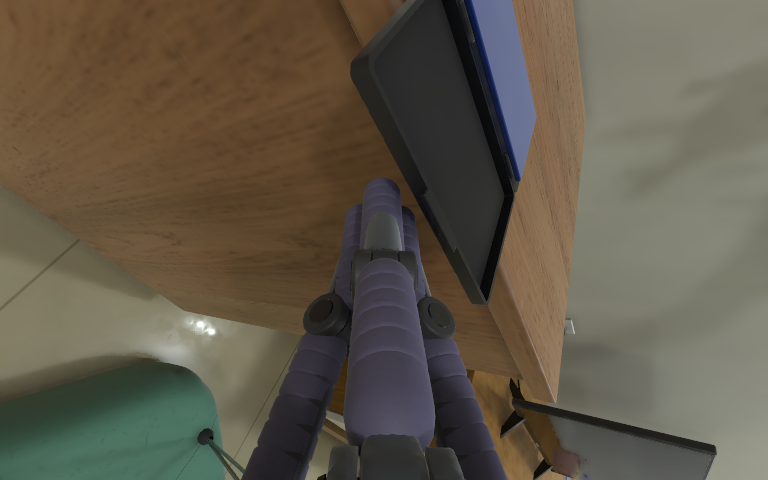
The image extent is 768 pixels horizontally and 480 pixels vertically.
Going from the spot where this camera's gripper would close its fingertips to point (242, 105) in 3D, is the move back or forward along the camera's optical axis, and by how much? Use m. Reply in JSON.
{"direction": "forward", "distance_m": 0.070}

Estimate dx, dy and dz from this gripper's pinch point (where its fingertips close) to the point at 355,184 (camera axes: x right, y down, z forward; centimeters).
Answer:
(-1.6, -2.9, 8.5)

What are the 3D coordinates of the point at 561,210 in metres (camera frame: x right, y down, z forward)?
(0.189, -0.031, 0.372)

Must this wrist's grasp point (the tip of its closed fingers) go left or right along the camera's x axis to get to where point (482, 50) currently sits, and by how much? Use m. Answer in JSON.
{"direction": "right", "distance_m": 0.042}

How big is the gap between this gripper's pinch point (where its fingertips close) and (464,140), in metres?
0.052

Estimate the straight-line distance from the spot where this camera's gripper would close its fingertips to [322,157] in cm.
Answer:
9.6

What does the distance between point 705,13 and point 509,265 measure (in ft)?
1.683

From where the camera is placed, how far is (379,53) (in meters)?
0.089

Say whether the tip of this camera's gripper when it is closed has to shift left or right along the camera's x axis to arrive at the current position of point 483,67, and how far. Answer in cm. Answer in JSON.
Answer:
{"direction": "right", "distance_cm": 4.4}

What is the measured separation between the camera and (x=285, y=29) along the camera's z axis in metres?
0.154

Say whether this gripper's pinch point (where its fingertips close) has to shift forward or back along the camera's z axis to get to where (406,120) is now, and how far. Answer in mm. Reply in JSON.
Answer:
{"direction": "back", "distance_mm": 22}

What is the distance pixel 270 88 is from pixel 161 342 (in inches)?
31.59

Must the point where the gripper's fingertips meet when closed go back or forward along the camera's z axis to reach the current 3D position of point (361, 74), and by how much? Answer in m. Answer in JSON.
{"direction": "back", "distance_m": 0.043}

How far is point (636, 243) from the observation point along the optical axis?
2.510ft

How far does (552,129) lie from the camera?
339mm

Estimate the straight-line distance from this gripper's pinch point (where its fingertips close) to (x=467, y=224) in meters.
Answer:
0.040

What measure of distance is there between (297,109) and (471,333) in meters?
0.233

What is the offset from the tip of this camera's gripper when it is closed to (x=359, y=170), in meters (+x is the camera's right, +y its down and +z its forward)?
(-0.013, -0.035, 0.074)

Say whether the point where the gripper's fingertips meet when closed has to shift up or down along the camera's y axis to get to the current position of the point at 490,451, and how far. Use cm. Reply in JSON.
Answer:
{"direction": "down", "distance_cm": 5.6}

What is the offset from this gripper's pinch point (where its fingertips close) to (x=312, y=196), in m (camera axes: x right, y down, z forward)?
(-0.049, -0.025, 0.113)
